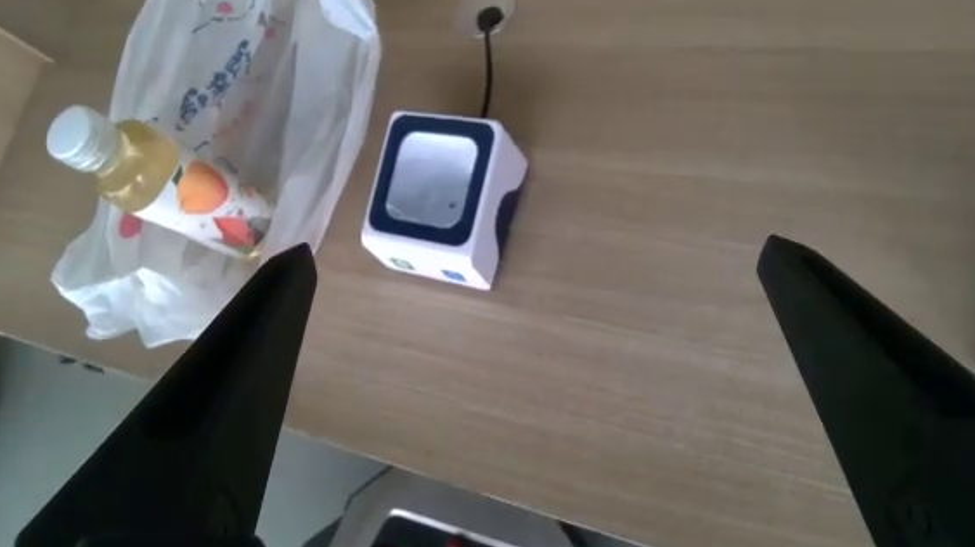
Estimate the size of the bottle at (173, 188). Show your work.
Physical size ≈ 17.1 cm
Endpoints: (53, 120), (262, 239)
Size in the image = √((262 - 53)² + (239 - 120)²) = 241 px
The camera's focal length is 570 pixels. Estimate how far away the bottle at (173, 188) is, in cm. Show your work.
Distance = focal length × physical size / size in the image = 570 × 17.1 / 241 = 40.4 cm
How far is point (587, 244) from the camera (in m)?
0.419
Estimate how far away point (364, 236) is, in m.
0.416
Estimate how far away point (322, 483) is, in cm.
122.6
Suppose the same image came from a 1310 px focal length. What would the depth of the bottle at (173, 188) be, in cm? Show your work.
Distance = focal length × physical size / size in the image = 1310 × 17.1 / 241 = 93.0 cm
